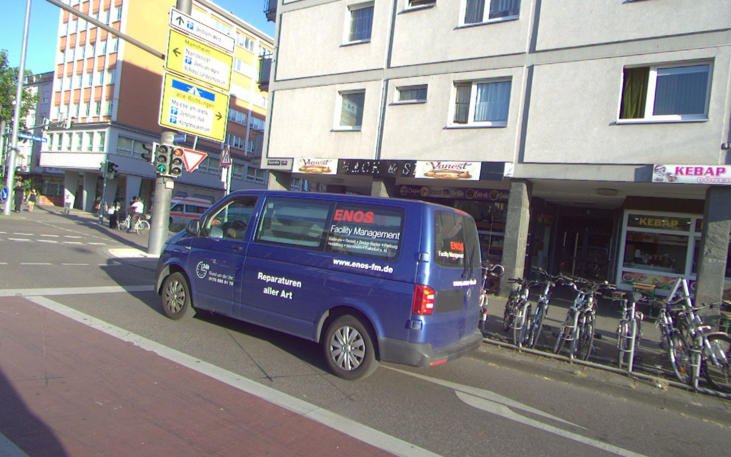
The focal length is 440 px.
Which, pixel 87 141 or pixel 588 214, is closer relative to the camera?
pixel 588 214

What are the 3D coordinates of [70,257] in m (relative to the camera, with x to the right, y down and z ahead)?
(-7.24, 0.68, 11.05)

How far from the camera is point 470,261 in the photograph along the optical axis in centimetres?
490

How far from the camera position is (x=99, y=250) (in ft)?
43.3

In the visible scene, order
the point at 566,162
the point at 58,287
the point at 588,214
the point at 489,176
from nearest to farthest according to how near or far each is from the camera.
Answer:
the point at 58,287 < the point at 566,162 < the point at 489,176 < the point at 588,214

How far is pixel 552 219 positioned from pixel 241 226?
1310 centimetres

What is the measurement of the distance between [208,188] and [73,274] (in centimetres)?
4321

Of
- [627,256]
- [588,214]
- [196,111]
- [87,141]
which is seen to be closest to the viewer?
[196,111]

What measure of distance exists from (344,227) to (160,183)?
48.0 meters

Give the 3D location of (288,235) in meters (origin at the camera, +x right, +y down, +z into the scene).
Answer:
(-1.02, 0.10, 5.88)

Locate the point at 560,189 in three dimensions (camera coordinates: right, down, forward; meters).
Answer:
(5.69, -1.09, 12.60)

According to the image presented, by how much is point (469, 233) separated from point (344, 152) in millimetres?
9961

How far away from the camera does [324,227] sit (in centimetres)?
550

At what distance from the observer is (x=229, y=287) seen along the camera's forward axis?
558cm

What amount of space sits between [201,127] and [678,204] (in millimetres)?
13875

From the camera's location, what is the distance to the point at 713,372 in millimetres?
6209

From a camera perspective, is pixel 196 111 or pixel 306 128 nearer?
pixel 196 111

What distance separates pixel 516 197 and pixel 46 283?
10319mm

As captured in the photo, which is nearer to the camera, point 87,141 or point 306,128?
point 306,128

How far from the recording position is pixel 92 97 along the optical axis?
43.3 meters

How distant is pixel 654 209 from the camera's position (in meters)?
11.8

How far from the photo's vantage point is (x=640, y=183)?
33.1 ft

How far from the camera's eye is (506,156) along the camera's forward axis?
11.6 metres
